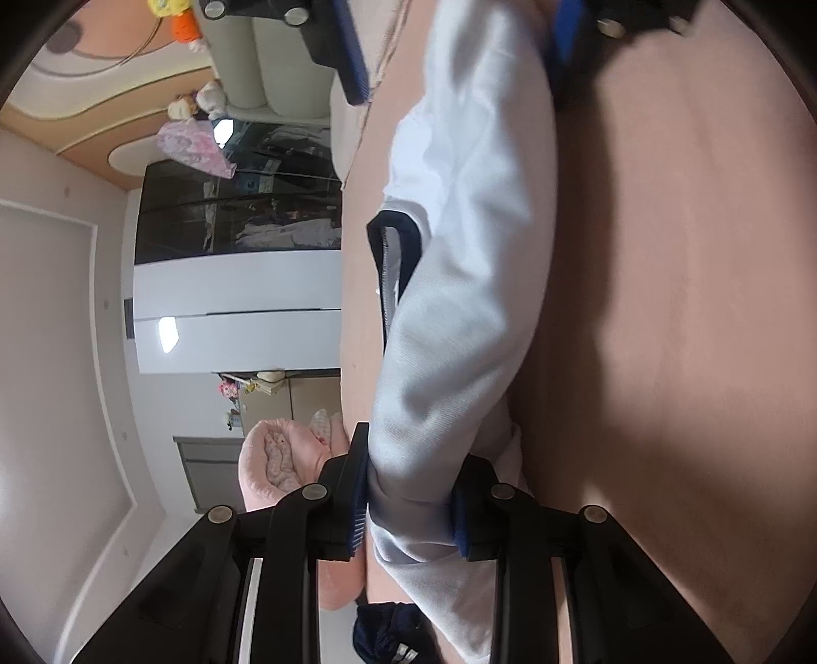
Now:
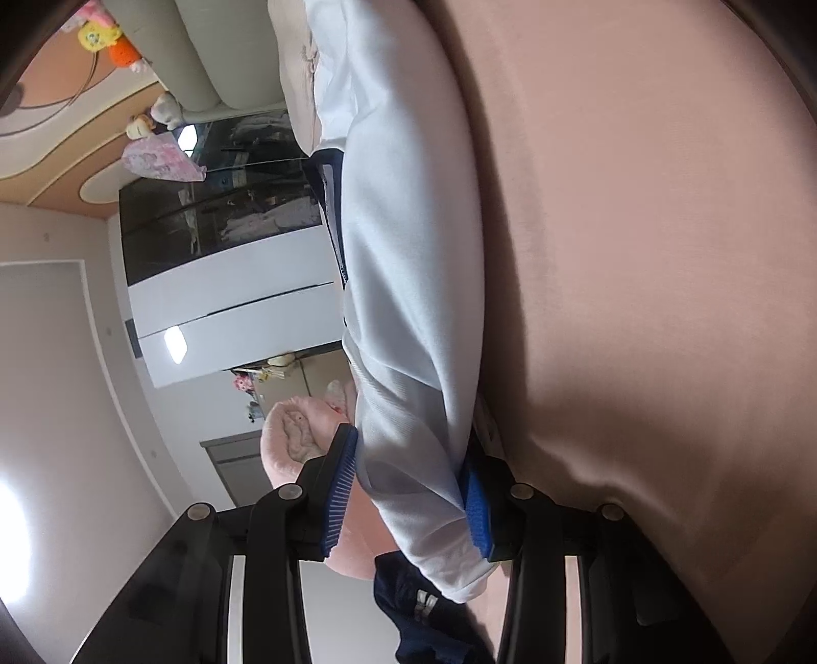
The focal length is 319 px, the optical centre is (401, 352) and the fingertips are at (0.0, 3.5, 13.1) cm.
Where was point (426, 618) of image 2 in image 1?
out of view
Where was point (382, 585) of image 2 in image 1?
[362, 634]
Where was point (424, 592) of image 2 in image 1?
[405, 646]
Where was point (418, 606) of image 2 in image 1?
[397, 657]
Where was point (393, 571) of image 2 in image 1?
[376, 621]
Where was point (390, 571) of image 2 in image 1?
[373, 621]
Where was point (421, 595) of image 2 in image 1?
[401, 649]
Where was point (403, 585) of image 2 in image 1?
[384, 637]
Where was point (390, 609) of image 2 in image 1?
[368, 657]
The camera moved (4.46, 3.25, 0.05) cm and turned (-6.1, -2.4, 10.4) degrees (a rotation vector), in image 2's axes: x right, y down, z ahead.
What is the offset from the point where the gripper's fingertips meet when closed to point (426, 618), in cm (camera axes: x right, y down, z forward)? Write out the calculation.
Same point in image 1: out of view, so can't triangulate
Depth by eye: about 22.9 cm
Right of the camera: about 2.4 cm
Down from the camera: about 25.9 cm
From the fingertips = (right, down, depth) - fingertips = (2.4, 25.9, 22.9) - (0.0, 3.5, 13.1) = (2.4, 22.4, 9.8) cm
Between the fingers? no
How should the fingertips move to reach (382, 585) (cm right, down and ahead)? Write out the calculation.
Same point in image 1: (362, 634)
Lens distortion: too large to triangulate
Depth by eye: about 28.1 cm
Right of the camera: about -2.1 cm
Down from the camera: about 25.6 cm
From the fingertips = (right, down, depth) - fingertips = (-2.1, 25.6, 28.1) - (0.0, 3.5, 13.1) = (-2.1, 22.1, 15.0) cm
Between the fingers? no
